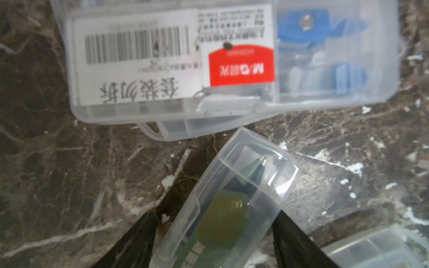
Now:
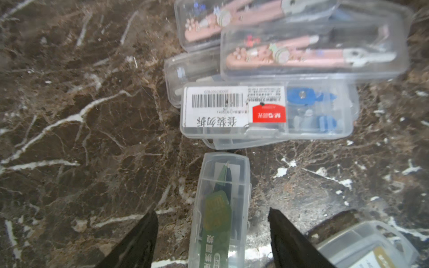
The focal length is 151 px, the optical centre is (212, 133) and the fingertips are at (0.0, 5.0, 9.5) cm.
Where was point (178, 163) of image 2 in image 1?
[110, 159]
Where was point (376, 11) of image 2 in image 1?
out of view
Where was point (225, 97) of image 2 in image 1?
[153, 37]
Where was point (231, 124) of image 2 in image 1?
[169, 92]
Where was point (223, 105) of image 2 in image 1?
[150, 54]
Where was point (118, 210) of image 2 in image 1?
[32, 232]
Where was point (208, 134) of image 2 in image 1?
[127, 117]
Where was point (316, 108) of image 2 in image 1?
[331, 50]
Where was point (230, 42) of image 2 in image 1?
out of view
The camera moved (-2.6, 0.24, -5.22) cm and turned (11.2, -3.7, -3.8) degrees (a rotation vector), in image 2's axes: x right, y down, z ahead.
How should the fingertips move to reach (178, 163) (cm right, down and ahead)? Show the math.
In image 1: (110, 159)
Lens distortion: small
With the camera's turn undone = (110, 159) rotated by (-11.2, 3.7, 3.8) degrees = (117, 182)
Parallax in x = 117 - 178 = -61 px
Pixels from centre = 117 - 212 = -95 px
Depth = (focal length × move right - pixels from centre × move ahead) / parallax = (151 × (-2.6) - (-95) × (-5.22)) / (-61) = (-392.6 - 495.9) / (-61) = -888.5 / (-61) = 14.6 cm
Right of the camera ≈ -3.4 cm
Down from the camera ≈ 2.7 cm
From the fingertips = (right, down, depth) - fingertips = (-3.4, 2.7, 14.6) - (0.0, 5.0, 9.5) = (-3.4, -2.3, 5.1) cm
Between the fingers? no
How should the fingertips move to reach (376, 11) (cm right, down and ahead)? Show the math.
In image 1: out of view, so can't triangulate
Estimated depth ≈ 14.1 cm
Right of the camera ≈ 15.4 cm
Down from the camera ≈ -10.8 cm
From the fingertips = (right, down, depth) - fingertips = (15.4, -10.8, 14.1) - (0.0, 5.0, 9.5) = (15.4, -15.8, 4.6) cm
Between the fingers? no
